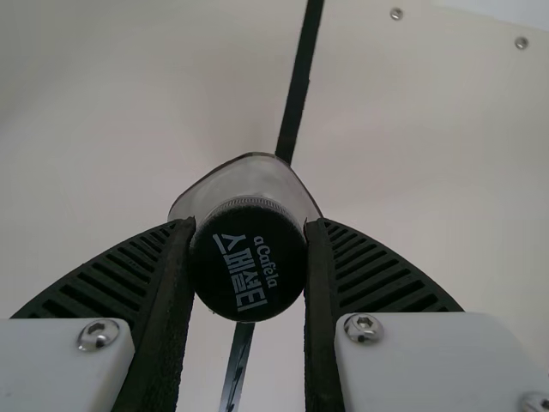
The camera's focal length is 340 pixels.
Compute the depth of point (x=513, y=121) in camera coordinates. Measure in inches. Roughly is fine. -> 14 inches
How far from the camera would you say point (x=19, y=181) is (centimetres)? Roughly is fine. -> 34 centimetres
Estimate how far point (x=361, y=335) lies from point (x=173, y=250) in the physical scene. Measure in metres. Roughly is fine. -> 0.06 metres
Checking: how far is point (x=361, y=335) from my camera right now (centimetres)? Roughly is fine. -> 6 centimetres
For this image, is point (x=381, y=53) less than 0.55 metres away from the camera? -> Yes
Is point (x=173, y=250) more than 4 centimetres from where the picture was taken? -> Yes
